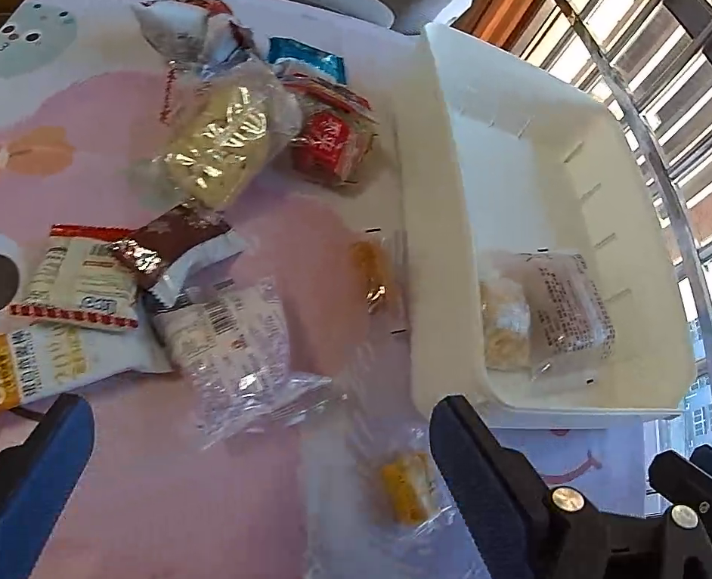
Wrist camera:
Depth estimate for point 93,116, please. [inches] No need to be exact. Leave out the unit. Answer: 11
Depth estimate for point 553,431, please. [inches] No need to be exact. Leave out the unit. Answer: 13
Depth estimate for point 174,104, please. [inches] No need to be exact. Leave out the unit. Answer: 12
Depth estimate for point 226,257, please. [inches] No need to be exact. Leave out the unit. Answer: 11
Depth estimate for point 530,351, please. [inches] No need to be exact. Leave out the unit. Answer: 12
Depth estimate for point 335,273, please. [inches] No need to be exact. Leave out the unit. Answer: 12
